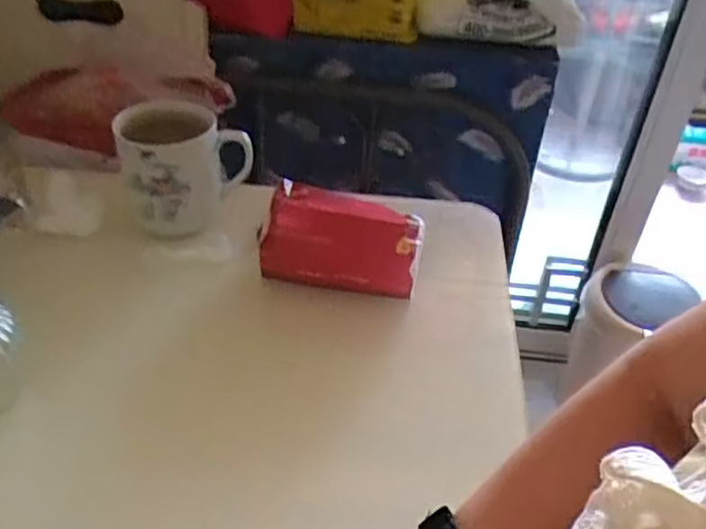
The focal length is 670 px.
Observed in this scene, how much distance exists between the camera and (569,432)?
0.353 m

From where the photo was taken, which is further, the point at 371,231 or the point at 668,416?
the point at 371,231

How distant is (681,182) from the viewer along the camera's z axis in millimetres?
2141

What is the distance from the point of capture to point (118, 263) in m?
0.752

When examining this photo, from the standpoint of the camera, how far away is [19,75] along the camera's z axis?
112.3 centimetres

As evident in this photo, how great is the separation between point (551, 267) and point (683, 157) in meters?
0.904

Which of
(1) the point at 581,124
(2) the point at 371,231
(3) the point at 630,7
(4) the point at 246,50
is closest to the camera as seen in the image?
(2) the point at 371,231

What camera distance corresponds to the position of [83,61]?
1.075 metres

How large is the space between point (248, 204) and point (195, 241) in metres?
0.106

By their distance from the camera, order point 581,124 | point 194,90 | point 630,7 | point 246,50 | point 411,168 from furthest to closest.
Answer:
point 581,124 → point 630,7 → point 411,168 → point 246,50 → point 194,90

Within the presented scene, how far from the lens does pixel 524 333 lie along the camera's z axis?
60.59 inches

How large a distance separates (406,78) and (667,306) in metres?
0.716

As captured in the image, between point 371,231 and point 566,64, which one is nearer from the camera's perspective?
point 371,231

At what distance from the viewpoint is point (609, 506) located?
0.229m

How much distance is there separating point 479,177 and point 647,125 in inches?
11.45

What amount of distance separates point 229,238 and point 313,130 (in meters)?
0.504

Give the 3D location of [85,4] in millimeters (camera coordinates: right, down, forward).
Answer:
(-407, -397, 1025)

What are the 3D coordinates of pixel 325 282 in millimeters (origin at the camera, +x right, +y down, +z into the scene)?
(-28, 18, 683)

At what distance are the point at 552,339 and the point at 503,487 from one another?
4.114 feet

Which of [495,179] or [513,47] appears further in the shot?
[495,179]

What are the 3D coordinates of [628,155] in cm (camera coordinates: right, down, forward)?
(46.7, -18.6, 114.2)

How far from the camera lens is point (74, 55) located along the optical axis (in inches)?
42.15

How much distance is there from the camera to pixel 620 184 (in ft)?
3.967
